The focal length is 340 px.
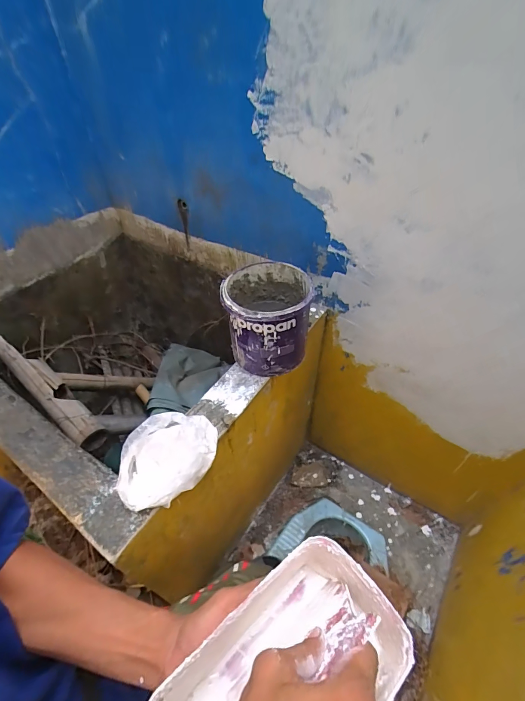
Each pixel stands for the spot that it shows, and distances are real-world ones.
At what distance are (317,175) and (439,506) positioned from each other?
114.3 centimetres

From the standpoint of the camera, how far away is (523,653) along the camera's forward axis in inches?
23.37

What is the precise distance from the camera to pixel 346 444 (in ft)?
4.366

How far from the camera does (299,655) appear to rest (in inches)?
8.87

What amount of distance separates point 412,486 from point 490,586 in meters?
0.401

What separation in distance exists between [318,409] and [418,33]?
105.7 cm

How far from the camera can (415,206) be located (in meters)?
0.629

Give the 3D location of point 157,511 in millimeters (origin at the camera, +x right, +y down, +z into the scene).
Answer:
(-178, 272, 567)

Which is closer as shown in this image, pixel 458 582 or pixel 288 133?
pixel 288 133

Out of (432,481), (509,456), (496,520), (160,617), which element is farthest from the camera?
(432,481)

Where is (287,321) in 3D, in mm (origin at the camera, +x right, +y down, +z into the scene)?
(49, -56, 654)

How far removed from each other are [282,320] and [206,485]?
1.249 ft

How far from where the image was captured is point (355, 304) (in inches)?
33.81

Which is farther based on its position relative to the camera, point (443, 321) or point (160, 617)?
point (443, 321)

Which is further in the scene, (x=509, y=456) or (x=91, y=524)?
(x=509, y=456)

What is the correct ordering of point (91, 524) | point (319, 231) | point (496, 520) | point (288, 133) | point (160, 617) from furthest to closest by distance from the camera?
point (496, 520) → point (319, 231) → point (288, 133) → point (91, 524) → point (160, 617)

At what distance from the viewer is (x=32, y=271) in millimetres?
1019

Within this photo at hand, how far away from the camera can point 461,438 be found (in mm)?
934

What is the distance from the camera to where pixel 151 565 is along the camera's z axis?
629 mm

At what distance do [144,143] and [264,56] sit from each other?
18.35 inches

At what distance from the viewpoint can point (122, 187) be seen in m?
1.134

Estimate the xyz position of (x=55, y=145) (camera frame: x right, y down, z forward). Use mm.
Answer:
(-532, -527, 862)

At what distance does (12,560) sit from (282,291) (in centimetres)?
65.8
